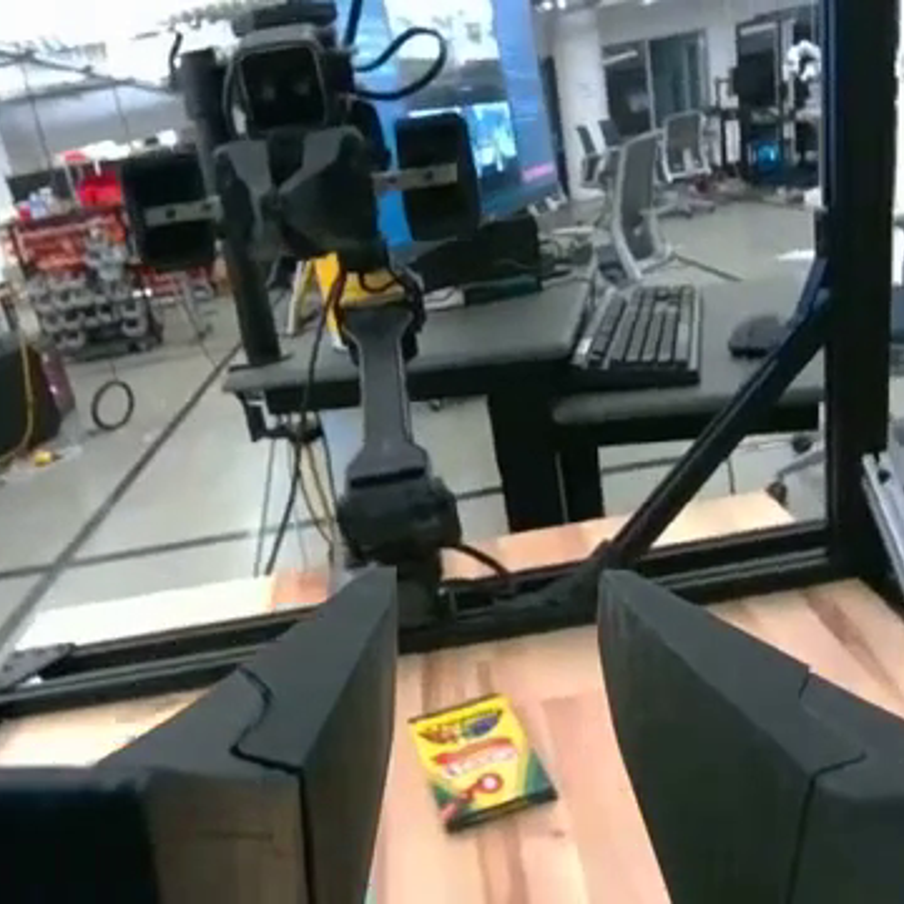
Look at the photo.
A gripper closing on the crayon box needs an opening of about 7.0 centimeters.
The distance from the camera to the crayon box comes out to 53.0 centimeters.
